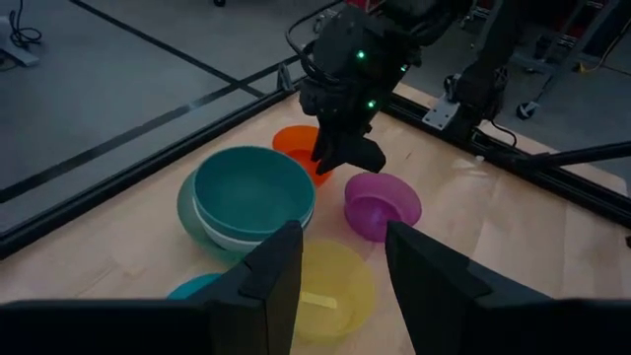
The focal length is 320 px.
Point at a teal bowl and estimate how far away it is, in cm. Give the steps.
Location: (252, 185)
Endpoints: (200, 214), (302, 167)
Apparent size = √((302 - 200)² + (214 - 167)²) = 112 px
True size ≈ 14.4 cm
Depth = focal length × true size / apparent size = 320 × 14.4 / 112 = 41.1 cm
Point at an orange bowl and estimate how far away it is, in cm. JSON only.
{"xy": [294, 138], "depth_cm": 57.7}
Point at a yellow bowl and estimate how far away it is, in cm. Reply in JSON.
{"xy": [336, 305], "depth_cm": 39.9}
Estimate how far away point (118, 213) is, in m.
0.44
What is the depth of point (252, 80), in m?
2.33
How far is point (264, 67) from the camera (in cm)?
249.7
